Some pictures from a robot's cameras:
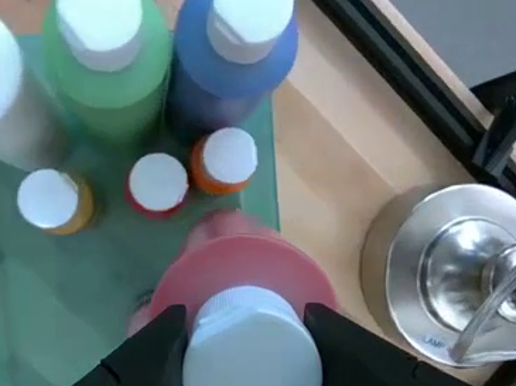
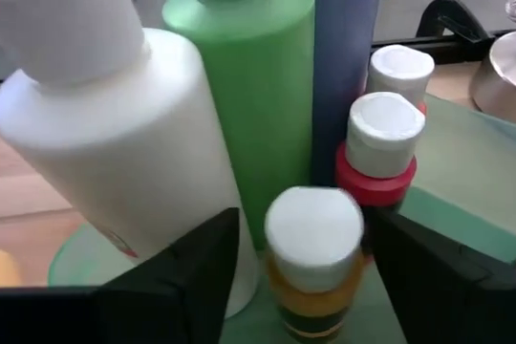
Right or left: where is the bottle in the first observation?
Left.
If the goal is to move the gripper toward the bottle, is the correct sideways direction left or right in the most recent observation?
Left.
